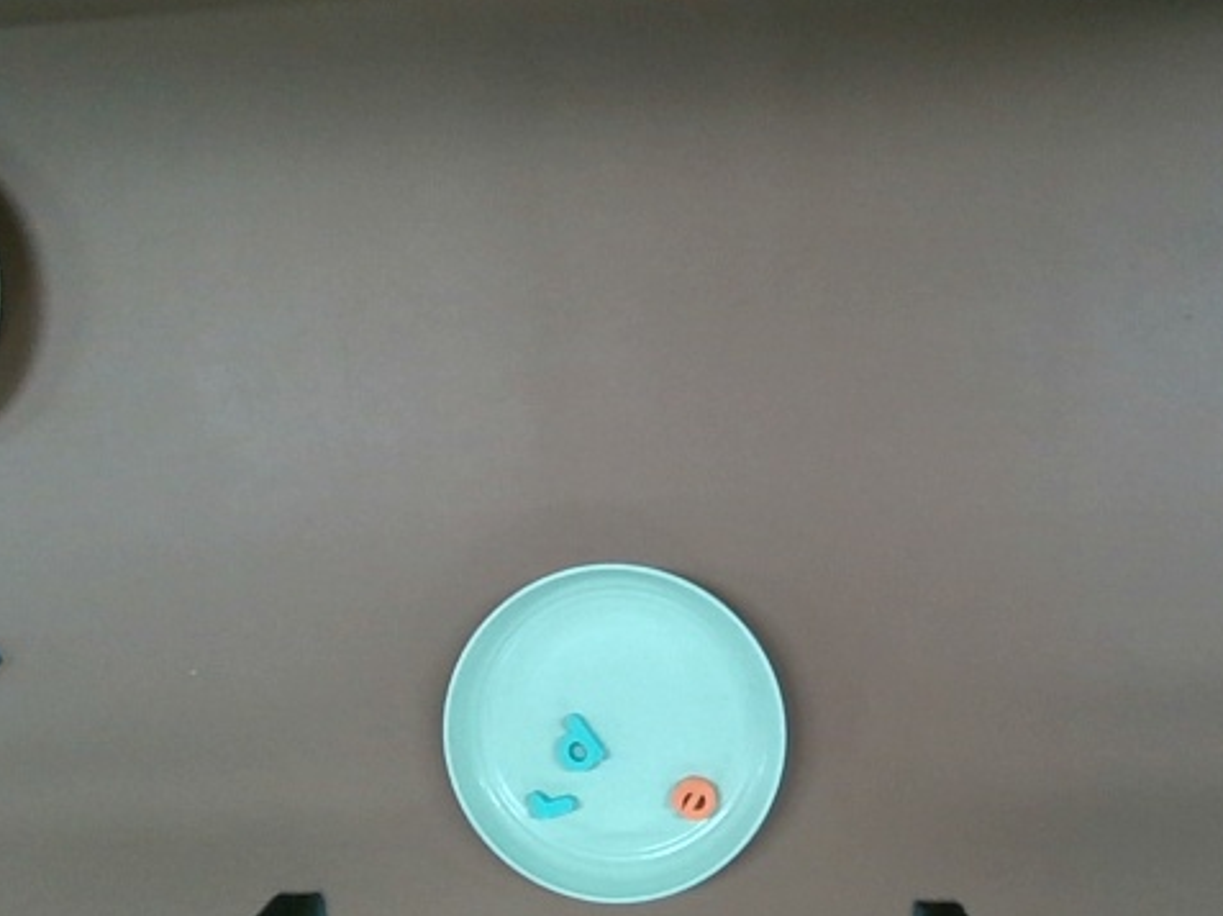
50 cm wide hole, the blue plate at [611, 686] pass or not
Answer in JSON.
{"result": true}
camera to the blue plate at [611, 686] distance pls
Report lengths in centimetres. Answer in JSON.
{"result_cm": 59.0}
